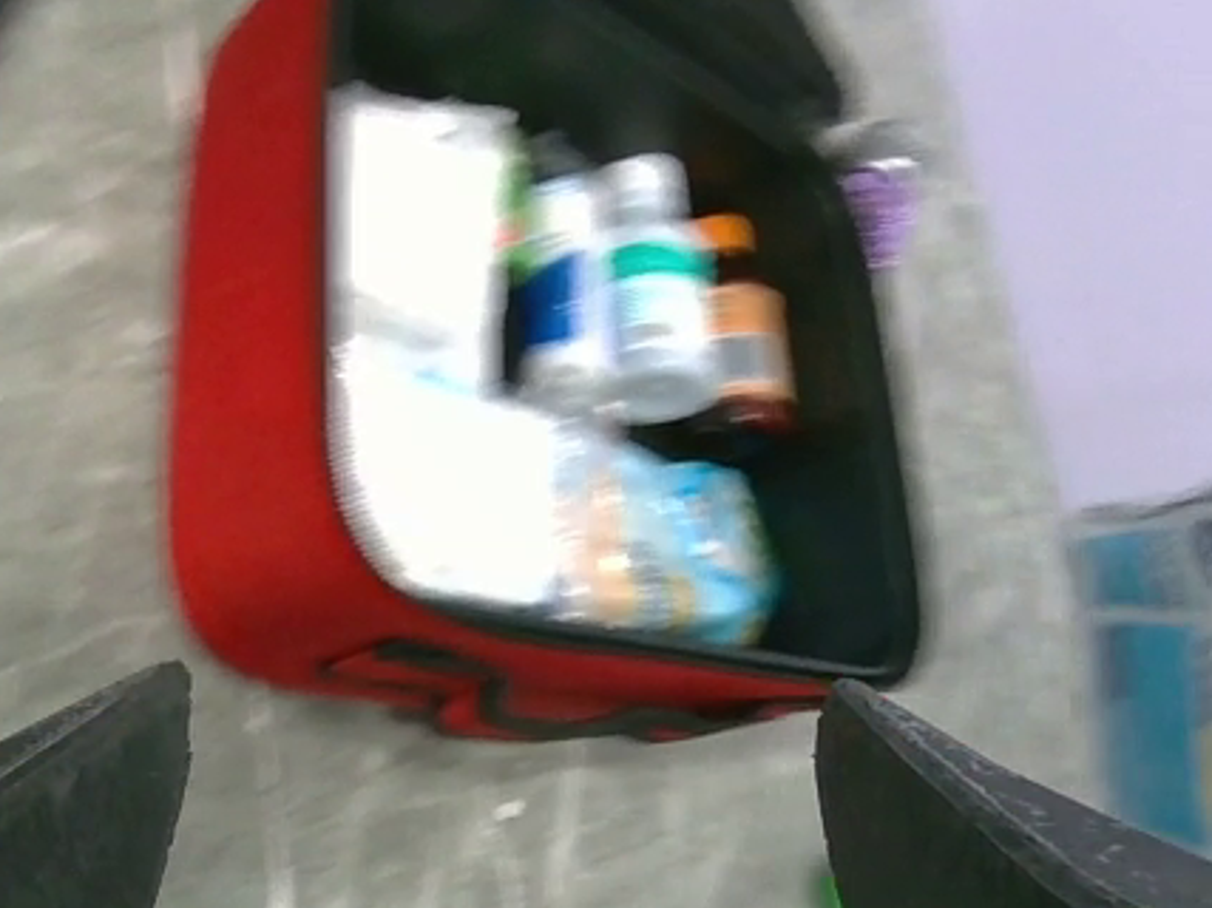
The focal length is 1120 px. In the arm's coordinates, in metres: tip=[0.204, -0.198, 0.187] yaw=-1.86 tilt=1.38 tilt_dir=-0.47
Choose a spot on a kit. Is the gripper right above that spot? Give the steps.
Kit: at (620, 12)
Going straight down, the gripper lands at: (26, 848)
Offset right in the image ≈ 0.103 m
Offset up in the image ≈ 0.281 m
Image right, in the arm's axes = (cos(yaw), sin(yaw)) = (cos(-1.86), sin(-1.86)) = (-0.285, -0.958)
Image up, in the arm's axes = (-sin(yaw), cos(yaw)) = (0.958, -0.285)
Move = offset right · image right + offset up · image up = 0.103 · (-0.285, -0.958) + 0.281 · (0.958, -0.285) = (0.240, -0.179) m
New position = tip + move = (0.204, -0.198) + (0.240, -0.179) = (0.444, -0.377) m
Distance to move = √(0.240² + (-0.179)²) = 0.299 m
Lined up (within 0.02 m)? 0.299 ≥ 0.02, so no
